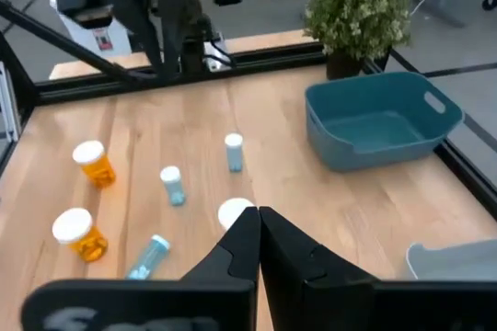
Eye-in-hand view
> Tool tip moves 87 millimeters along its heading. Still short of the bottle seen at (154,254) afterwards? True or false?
true
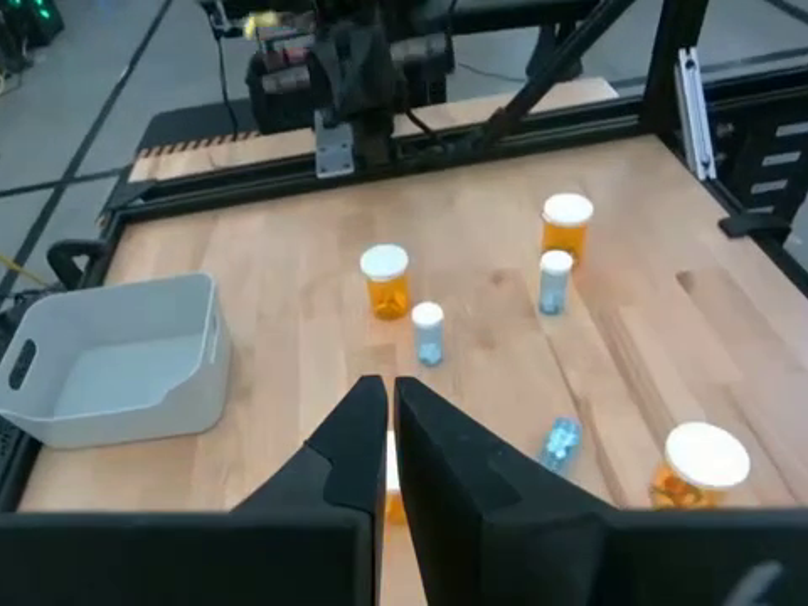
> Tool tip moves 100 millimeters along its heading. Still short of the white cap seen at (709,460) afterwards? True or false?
true
